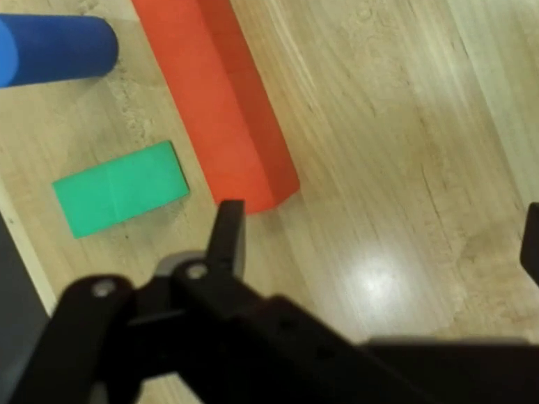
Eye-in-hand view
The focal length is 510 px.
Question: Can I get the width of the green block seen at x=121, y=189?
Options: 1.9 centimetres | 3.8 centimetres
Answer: 3.8 centimetres

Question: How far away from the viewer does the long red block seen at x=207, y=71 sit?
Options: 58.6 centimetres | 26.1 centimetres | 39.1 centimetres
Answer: 26.1 centimetres

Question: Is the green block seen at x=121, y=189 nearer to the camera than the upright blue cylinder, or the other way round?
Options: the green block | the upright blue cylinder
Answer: the upright blue cylinder

